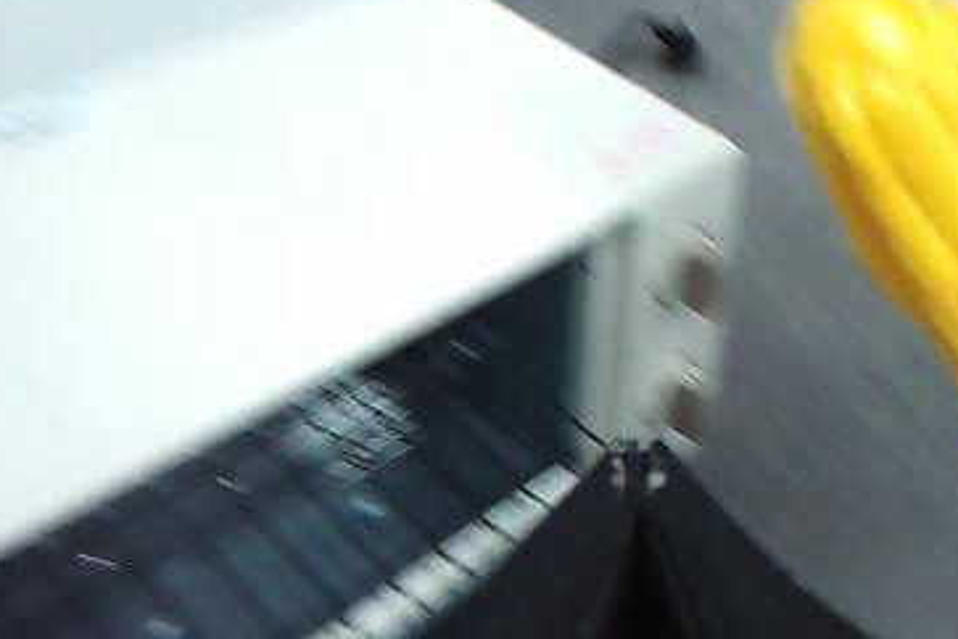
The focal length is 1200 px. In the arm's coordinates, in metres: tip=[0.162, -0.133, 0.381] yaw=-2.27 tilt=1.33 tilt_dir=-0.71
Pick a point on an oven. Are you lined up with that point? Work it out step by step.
Oven: pixel (223, 238)
Spot straight below the gripper: below the image
Error right in the image: about -0.141 m
Error up in the image: about 0.271 m
Image right, in the arm's axes = (cos(yaw), sin(yaw)) = (cos(-2.27), sin(-2.27)) = (-0.644, -0.765)
Image up, in the arm's axes = (-sin(yaw), cos(yaw)) = (0.765, -0.644)
Move = error right * image right + error up * image up = -0.141 * (-0.644, -0.765) + 0.271 * (0.765, -0.644) = (0.298, -0.067) m
New position = tip + move = (0.162, -0.133) + (0.298, -0.067) = (0.460, -0.200) m
Distance to move = sqrt(0.298^2 + (-0.067)^2) = 0.305 m
Lined up (within 0.02 m)? 0.305 >= 0.02, so no
